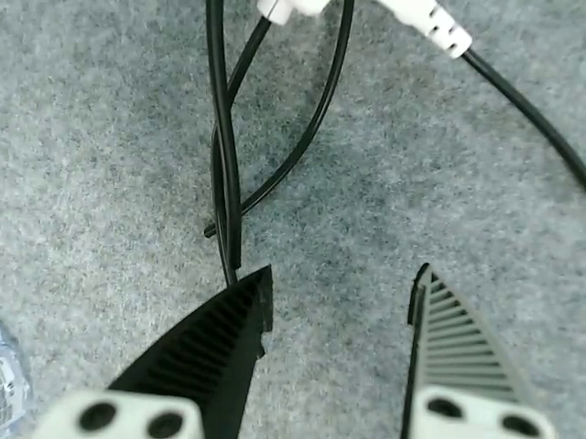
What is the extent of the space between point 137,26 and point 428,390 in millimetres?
154

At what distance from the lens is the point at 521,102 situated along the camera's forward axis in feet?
0.400

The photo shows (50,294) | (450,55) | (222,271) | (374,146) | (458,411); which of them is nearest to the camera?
(458,411)

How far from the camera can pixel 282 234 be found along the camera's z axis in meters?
0.150

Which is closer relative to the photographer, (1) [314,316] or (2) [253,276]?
(2) [253,276]

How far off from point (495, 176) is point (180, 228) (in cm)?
11.2

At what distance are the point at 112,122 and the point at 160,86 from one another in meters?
0.025

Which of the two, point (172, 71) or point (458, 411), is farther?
point (172, 71)

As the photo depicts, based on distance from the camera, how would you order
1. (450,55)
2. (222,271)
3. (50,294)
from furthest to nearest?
(50,294), (222,271), (450,55)

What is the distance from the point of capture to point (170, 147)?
0.157 meters

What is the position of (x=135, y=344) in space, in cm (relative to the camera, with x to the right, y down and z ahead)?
(-6.5, 5.1, 17.3)

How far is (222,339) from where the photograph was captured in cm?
9.6

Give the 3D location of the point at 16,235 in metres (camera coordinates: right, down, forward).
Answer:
(-0.121, 0.006, 0.182)

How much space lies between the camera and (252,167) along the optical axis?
5.88 inches

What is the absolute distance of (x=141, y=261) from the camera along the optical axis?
167 mm

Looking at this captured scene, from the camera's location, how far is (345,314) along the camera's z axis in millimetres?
148

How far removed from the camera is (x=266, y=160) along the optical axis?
5.82 inches

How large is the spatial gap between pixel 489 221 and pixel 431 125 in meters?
0.035

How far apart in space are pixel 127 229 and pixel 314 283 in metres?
0.079

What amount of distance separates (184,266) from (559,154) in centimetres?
13.3

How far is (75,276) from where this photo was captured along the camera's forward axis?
177 millimetres

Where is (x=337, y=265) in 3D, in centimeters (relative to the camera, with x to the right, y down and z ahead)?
(1.6, 1.6, 14.6)

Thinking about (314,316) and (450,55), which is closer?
(450,55)
